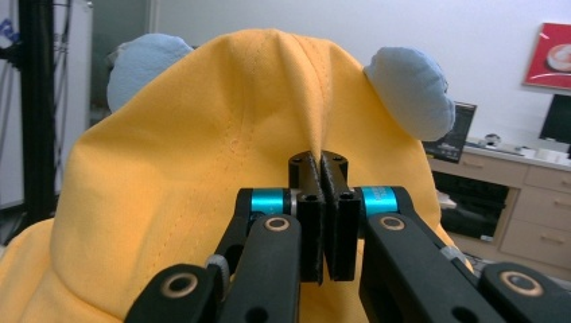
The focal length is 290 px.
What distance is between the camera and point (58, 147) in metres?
1.201

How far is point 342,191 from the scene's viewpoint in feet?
0.279

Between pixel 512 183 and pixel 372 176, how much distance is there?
2577 mm

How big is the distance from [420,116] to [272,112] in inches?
3.04

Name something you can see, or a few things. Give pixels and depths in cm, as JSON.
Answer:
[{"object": "yellow cloth", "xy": [202, 167], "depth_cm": 15.3}, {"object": "blue ear", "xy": [410, 92], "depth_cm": 14.9}]

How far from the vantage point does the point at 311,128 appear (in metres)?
0.138

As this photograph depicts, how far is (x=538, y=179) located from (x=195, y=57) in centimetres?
271.0

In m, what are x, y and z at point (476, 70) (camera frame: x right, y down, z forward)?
(1.696, -0.805, 2.585)

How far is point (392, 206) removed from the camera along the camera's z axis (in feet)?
0.280

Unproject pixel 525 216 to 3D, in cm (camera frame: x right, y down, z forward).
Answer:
(178.6, 41.0, 215.7)

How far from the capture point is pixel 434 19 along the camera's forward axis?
2.602 metres

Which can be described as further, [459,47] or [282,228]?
[459,47]

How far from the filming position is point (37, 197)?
116.4 centimetres

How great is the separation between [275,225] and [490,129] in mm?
3152

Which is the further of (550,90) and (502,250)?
(550,90)

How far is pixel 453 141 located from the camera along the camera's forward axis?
1.579 m

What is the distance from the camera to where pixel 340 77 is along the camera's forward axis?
161 millimetres
